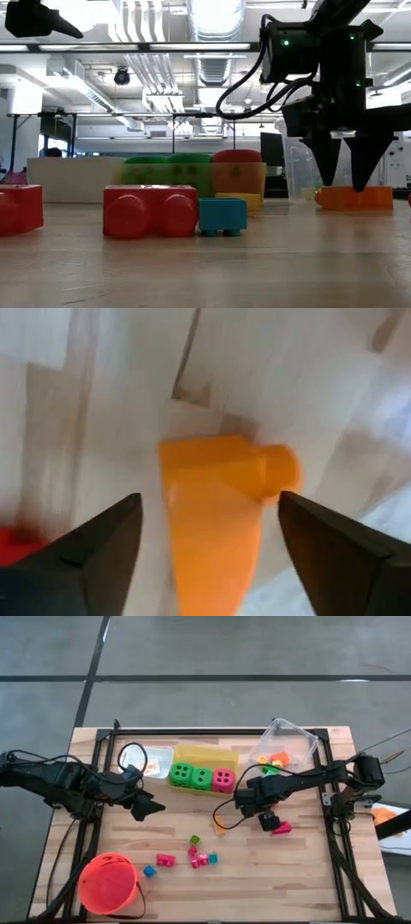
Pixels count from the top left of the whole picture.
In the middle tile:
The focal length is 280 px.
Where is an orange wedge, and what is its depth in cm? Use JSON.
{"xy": [220, 513], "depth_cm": 10.5}
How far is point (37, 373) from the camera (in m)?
0.11
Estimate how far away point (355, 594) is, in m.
0.07
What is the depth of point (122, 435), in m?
0.12
